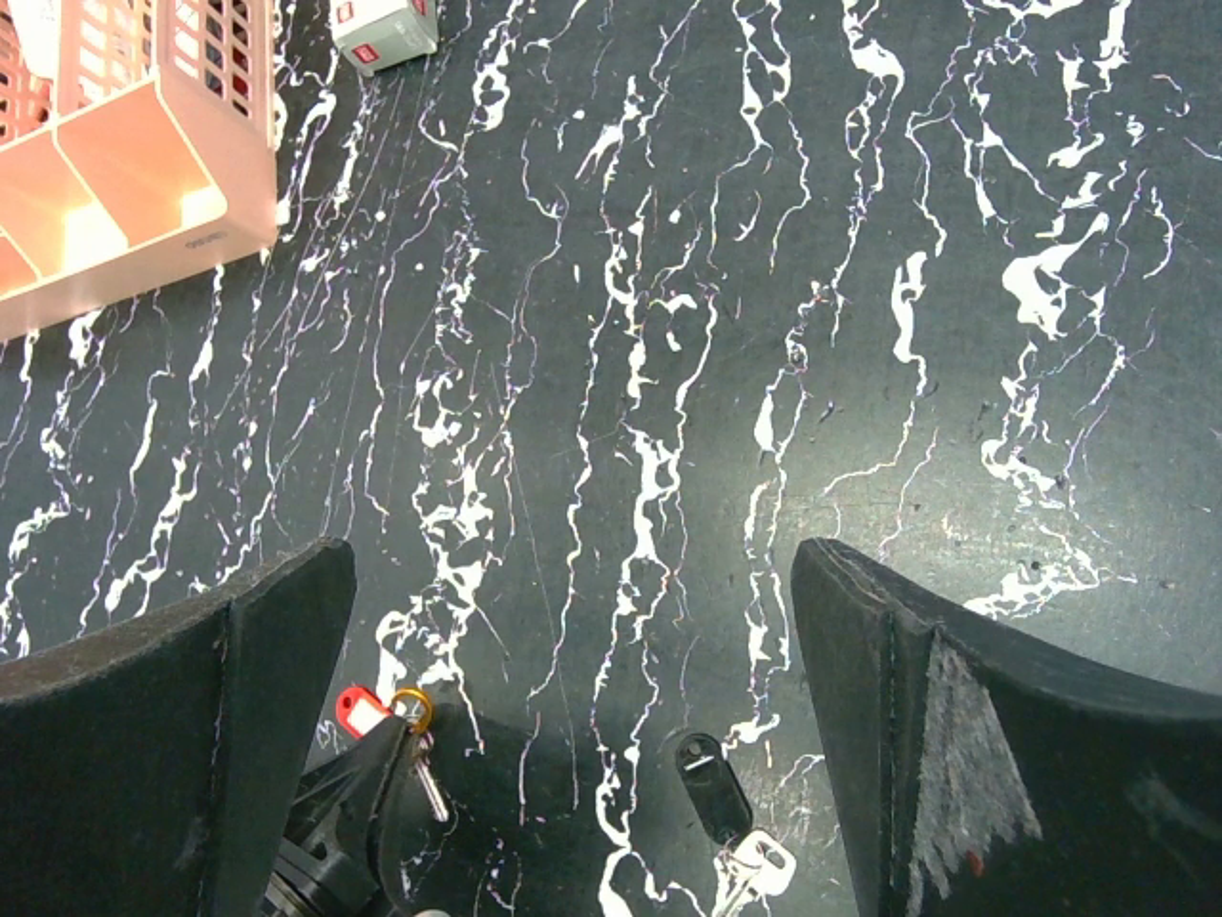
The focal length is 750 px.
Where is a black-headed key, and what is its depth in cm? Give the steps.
Location: (709, 786)
Edge pixels: (691, 800), (736, 777)
Size in pixels = sqrt((736 - 691)**2 + (800 - 777)**2) = 51 px
Real size ~ 2.3 cm
Depth = focal length * real size / size in pixels = 750 * 2.3 / 51 = 33.8 cm
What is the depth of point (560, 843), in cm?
35.5
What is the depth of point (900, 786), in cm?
9.8
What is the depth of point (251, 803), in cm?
10.3
